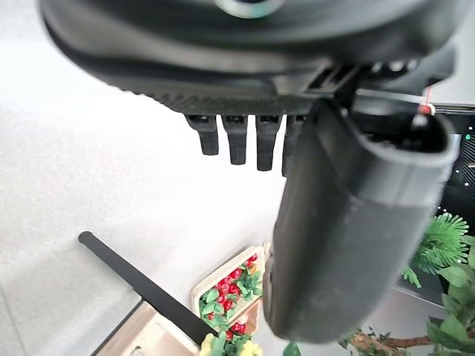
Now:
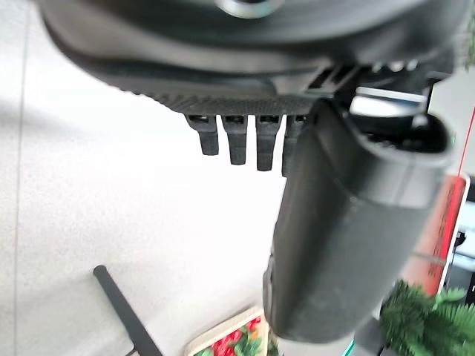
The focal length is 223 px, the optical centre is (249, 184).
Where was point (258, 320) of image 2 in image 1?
[255, 258]
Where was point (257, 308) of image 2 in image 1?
[253, 247]
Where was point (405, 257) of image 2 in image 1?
on the gripper
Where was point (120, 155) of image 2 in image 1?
[73, 103]
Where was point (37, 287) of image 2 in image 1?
[19, 264]
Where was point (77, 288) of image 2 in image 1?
[65, 257]
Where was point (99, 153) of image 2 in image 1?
[45, 102]
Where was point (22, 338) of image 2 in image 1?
[20, 317]
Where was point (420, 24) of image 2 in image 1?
on the gripper
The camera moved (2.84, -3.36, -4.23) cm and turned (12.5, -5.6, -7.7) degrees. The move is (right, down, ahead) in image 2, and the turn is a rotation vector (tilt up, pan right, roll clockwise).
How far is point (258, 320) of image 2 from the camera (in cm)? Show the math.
Same point in image 1: (255, 258)
Lens distortion: small
Corrected for the turn = (255, 258) rotated by (-12.5, 5.6, 7.7) degrees = (264, 319)
Disparity in x = 264 − 258 = 6 px, too small to triangulate
Depth by eye ≈ 114.3 cm
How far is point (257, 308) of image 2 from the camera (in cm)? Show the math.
Same point in image 1: (253, 247)
Lens distortion: small
Corrected for the turn = (253, 247) rotated by (-12.5, 5.6, 7.7) degrees = (263, 306)
Disparity in x = 263 − 257 = 6 px, too small to triangulate
Depth by eye ≈ 123.4 cm
